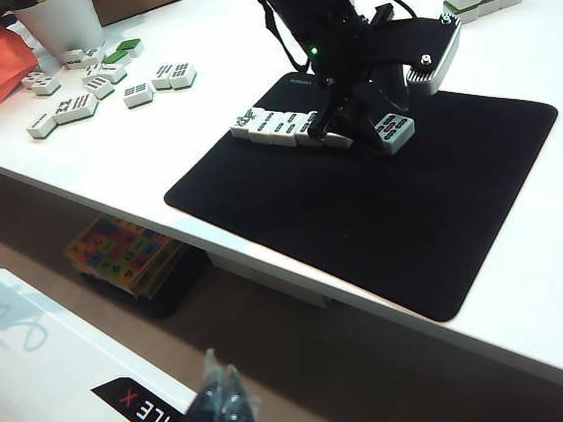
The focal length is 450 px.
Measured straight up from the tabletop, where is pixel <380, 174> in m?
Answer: 0.000
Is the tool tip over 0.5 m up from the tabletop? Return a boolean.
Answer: false
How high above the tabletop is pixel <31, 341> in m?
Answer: 0.017
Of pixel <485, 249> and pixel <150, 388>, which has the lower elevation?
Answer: pixel <485, 249>
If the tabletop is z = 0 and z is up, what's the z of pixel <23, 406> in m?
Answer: 0.018
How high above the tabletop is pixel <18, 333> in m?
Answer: 0.015
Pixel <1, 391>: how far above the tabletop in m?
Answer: 0.017
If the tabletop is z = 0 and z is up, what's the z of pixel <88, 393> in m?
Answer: 0.021
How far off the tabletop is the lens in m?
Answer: 0.351
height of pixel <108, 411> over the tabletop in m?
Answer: 0.022
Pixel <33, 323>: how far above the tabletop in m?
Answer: 0.016
